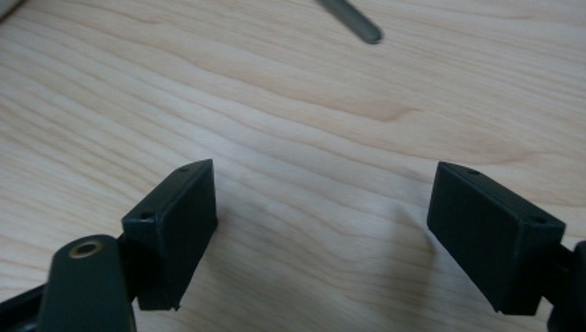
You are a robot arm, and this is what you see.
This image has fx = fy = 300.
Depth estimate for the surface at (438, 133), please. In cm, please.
It's about 12.8 centimetres away.

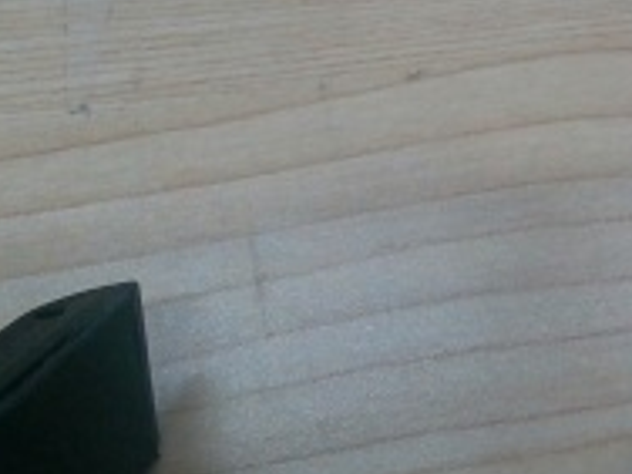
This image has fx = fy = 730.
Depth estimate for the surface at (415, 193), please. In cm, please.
It's about 11.7 centimetres away.

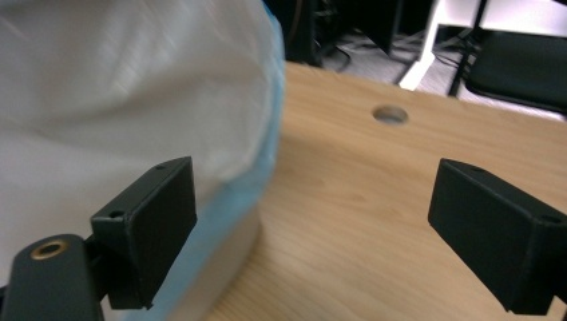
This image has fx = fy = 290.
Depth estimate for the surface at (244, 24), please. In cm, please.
It's about 16.1 centimetres away.

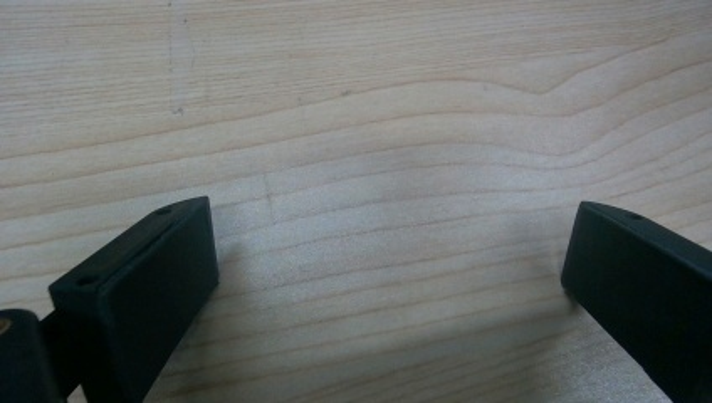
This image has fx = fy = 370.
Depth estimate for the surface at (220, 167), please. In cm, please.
It's about 11.5 centimetres away.

